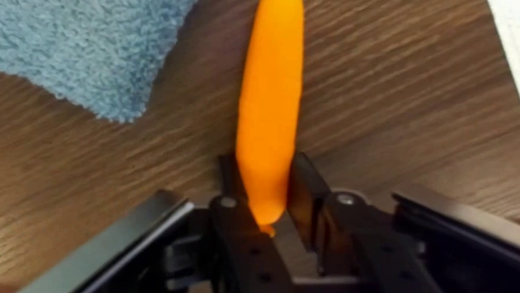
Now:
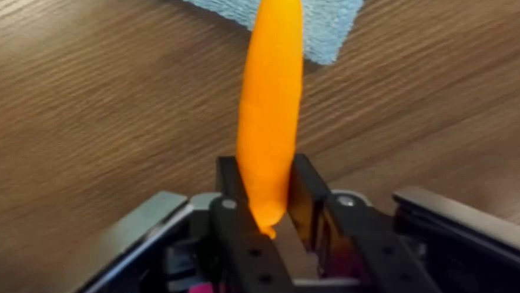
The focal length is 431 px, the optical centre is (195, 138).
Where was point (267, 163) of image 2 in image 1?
moved
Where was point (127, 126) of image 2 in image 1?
out of view
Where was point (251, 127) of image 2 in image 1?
moved
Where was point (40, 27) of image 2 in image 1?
out of view
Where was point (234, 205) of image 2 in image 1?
on the gripper
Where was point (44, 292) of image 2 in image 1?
on the gripper
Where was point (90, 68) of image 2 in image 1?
out of view
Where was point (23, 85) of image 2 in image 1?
out of view
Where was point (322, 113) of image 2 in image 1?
[140, 181]
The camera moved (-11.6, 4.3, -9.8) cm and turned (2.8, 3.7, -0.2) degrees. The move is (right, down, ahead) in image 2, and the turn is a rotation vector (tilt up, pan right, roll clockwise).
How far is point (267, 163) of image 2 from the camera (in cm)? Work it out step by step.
Match in image 1: it moved, so can't triangulate
Depth ≈ 15.9 cm
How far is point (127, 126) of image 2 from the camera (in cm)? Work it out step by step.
Match in image 1: out of view, so can't triangulate
Depth ≈ 27.7 cm
